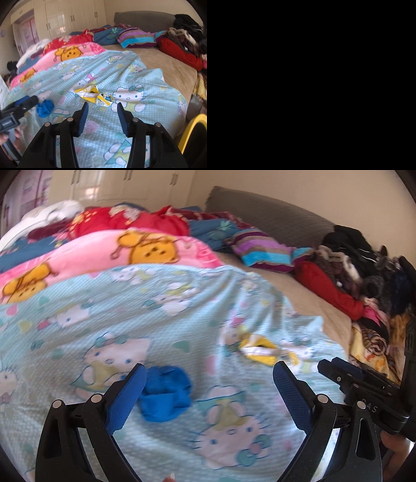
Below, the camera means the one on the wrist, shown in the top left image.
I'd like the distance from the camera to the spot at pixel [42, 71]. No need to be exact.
About 0.39m.
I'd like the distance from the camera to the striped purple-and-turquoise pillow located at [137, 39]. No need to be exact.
About 0.53m.
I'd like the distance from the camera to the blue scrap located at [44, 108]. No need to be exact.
About 0.19m.
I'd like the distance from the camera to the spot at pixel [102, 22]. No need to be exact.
About 2.21m.
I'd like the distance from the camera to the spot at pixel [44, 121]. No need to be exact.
About 0.17m.
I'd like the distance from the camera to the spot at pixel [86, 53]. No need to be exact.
About 0.50m.
